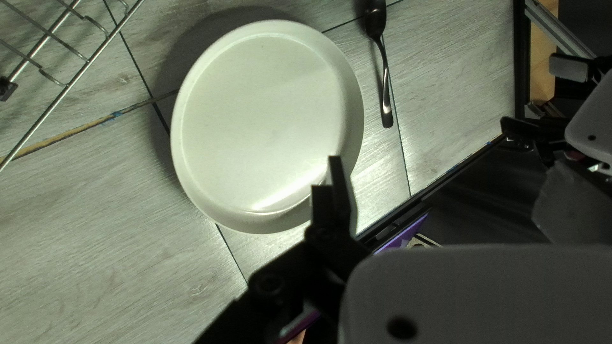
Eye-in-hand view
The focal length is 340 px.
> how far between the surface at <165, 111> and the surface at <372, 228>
0.364 meters
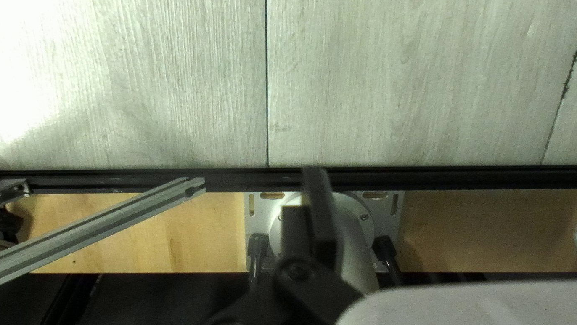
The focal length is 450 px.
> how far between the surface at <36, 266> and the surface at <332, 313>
0.376 meters
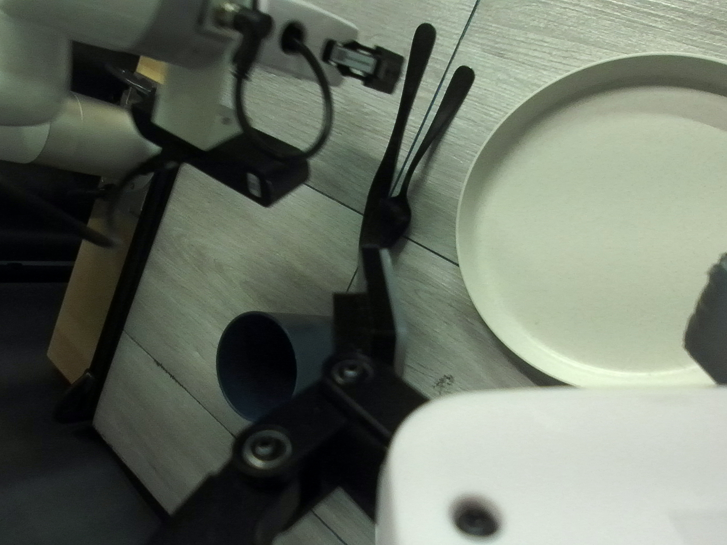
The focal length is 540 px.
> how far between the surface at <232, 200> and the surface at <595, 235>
0.405 meters
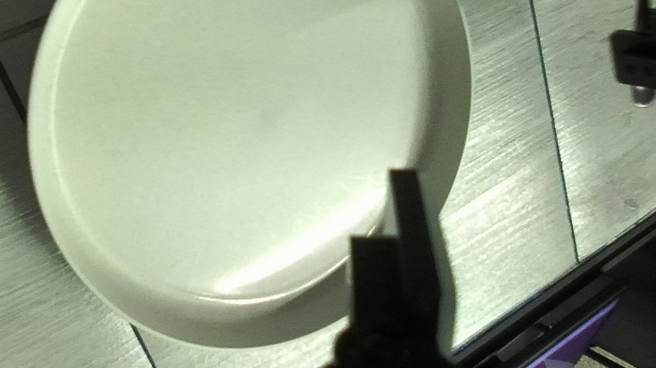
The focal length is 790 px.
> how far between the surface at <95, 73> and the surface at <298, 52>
0.110 meters
